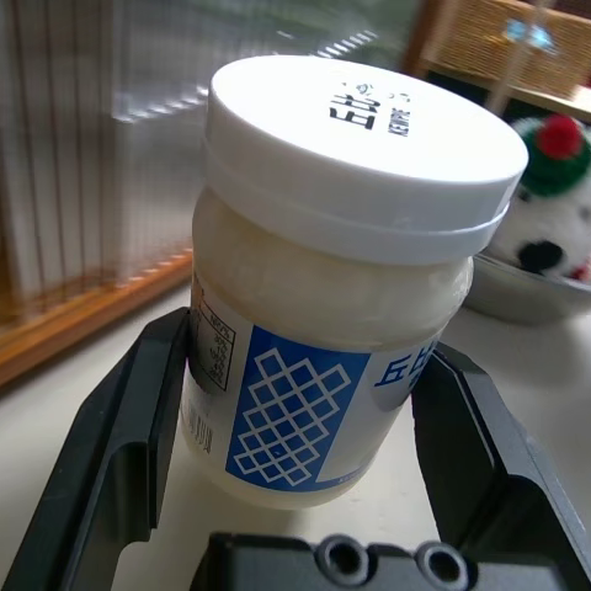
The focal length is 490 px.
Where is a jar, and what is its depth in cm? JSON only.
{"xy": [334, 283], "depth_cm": 7.3}
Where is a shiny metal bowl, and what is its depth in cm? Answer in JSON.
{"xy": [566, 281], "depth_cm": 22.8}
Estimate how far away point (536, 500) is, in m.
0.07
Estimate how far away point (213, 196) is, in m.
0.08
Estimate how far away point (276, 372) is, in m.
0.09
